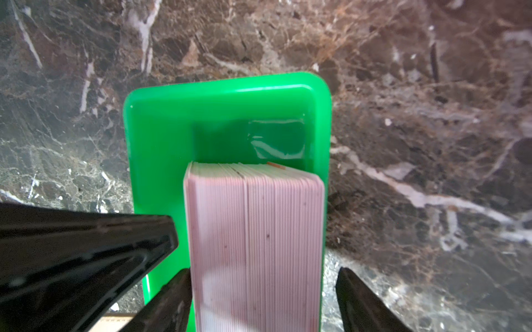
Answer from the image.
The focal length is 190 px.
left/right shift for the green tray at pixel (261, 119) (cm; positive means right) = -0.2
wrist image vertical delta from the tool axis to the green tray (cm; positive means up) = +6.4
the green tray z-depth (cm) = 11.2
